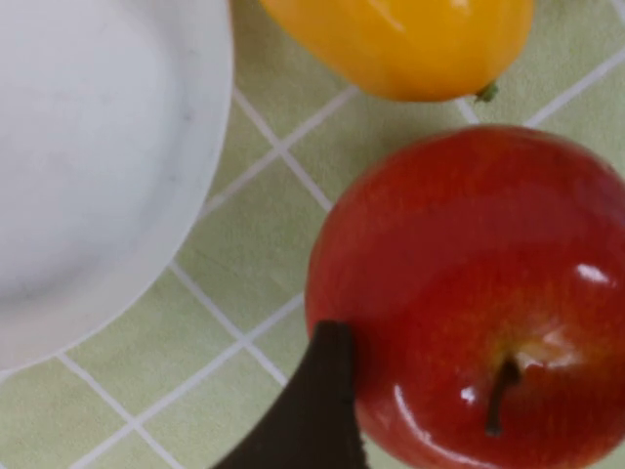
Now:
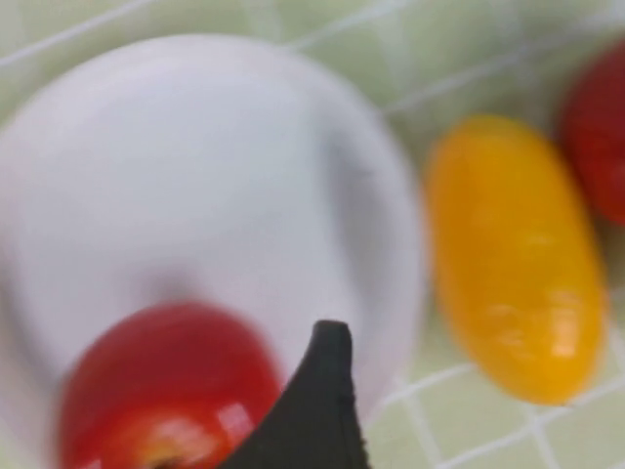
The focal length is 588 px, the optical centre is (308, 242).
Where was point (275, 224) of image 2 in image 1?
out of view
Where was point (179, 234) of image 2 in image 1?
out of view
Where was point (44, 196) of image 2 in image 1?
out of view
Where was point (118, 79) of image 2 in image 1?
out of view
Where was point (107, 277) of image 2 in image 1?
out of view
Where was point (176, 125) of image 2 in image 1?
out of view
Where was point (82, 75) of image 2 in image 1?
out of view
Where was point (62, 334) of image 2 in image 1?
out of view
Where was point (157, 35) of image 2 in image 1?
out of view
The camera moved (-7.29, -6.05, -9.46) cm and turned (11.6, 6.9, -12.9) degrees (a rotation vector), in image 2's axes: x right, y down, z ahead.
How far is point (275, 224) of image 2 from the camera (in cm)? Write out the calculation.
Match in image 1: out of view, so can't triangulate
Depth by eye ≈ 25.9 cm
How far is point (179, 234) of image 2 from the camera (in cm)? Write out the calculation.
Match in image 1: out of view, so can't triangulate
Depth by eye ≈ 25.8 cm
